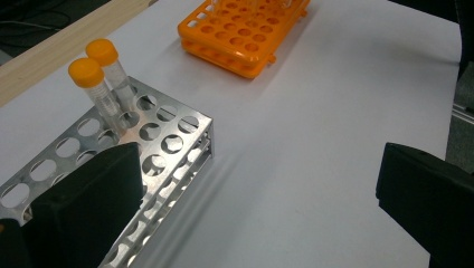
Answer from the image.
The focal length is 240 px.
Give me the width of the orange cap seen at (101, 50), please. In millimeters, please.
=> Looks like 17 millimeters.
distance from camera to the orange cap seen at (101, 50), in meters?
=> Depth: 0.183 meters.
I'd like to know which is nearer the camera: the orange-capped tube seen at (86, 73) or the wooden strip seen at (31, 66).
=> That would be the orange-capped tube.
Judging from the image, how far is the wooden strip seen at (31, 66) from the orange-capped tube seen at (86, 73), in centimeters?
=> It comes to 28.6 centimeters.
